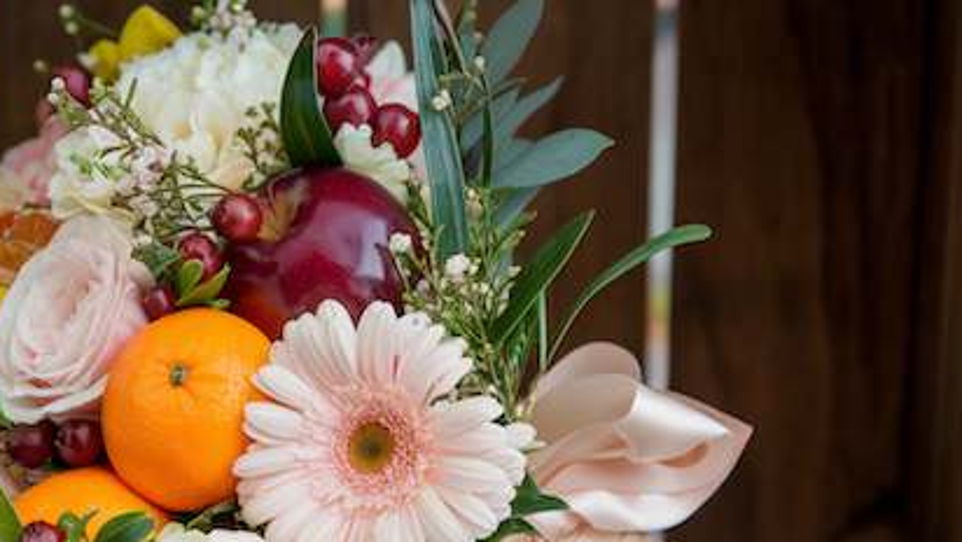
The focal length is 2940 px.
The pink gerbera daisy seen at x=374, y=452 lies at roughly 0.908 m from the camera.
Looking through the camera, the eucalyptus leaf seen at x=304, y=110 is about 0.937 m away.
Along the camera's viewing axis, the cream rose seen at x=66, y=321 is 0.943 m out.
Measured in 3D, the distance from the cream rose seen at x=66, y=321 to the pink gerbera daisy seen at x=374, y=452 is 0.112 m.
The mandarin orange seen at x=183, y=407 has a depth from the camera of 0.904 m.
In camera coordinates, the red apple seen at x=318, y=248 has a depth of 0.925 m.
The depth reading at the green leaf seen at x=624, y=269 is 0.925 m.
